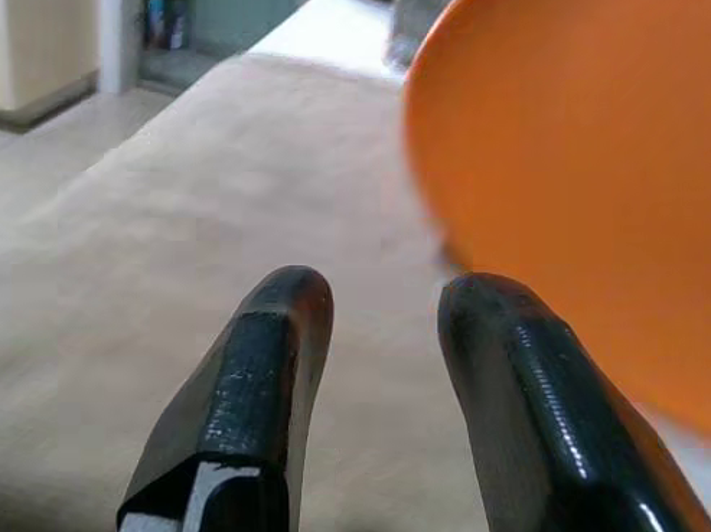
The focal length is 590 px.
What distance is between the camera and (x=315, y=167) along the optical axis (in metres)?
0.244

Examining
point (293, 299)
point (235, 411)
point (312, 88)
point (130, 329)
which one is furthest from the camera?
point (312, 88)

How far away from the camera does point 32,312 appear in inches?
5.53

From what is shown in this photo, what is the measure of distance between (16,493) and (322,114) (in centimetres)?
23.2

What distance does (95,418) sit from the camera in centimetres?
12.4

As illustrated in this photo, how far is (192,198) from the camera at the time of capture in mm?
202

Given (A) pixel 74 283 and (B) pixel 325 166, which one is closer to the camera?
(A) pixel 74 283

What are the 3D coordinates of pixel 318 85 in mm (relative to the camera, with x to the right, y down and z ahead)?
(-23, -109, 342)

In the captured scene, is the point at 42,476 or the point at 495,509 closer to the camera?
the point at 495,509

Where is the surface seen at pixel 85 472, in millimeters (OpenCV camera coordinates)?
(-55, 42, 116)

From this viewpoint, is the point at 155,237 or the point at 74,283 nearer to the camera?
the point at 74,283

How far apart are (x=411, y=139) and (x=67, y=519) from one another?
16.1 cm

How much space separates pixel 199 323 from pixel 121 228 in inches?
1.95

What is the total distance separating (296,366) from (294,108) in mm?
252

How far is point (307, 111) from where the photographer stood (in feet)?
0.992

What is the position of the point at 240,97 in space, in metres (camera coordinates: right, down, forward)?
(-0.061, -0.089, 0.297)

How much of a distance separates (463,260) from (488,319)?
11.9 centimetres

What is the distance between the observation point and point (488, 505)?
8.5 cm

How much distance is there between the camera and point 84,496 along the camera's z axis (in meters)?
0.115

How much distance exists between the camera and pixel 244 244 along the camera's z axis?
18.7 centimetres

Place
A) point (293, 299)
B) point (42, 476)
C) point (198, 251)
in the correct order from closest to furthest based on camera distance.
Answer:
point (293, 299), point (42, 476), point (198, 251)

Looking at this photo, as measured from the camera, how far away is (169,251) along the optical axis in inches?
6.86
